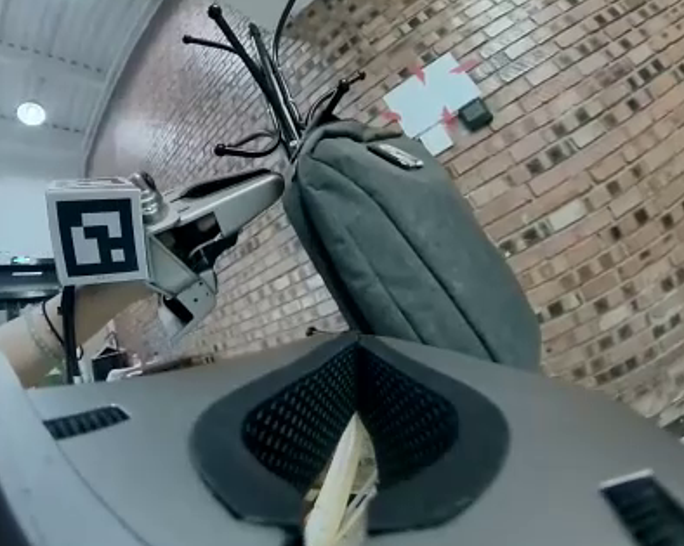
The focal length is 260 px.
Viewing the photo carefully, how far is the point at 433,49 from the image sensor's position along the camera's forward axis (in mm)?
669

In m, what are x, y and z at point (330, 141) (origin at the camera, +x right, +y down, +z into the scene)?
(-0.014, -0.135, 0.248)

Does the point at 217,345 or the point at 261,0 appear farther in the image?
the point at 217,345

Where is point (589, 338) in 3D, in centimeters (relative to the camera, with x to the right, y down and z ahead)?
(74.9, 25.3, 63.2)

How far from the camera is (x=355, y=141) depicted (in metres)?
0.285

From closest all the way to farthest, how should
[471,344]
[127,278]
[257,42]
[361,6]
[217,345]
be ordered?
[127,278] < [471,344] < [257,42] < [361,6] < [217,345]

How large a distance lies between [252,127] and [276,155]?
25.5 centimetres

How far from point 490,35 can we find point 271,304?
1.427 meters

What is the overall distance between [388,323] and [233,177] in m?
0.194

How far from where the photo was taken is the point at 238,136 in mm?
1231

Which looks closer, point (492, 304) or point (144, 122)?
point (492, 304)

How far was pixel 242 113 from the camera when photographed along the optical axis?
1194mm

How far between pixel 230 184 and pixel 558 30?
1.062 m

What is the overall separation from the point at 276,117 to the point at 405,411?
46.1 centimetres

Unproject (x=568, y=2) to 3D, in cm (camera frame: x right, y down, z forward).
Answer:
(75.7, -84.8, 37.4)

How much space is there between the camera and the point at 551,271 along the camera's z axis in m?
0.660

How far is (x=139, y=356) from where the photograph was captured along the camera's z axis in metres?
2.481

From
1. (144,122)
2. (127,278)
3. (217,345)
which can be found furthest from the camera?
(144,122)

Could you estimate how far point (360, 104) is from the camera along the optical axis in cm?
86.0

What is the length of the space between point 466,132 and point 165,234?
2.793 ft

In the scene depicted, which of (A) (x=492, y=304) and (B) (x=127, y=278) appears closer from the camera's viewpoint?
(B) (x=127, y=278)

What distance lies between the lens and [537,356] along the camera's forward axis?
256mm

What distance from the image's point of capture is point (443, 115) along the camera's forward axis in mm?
719
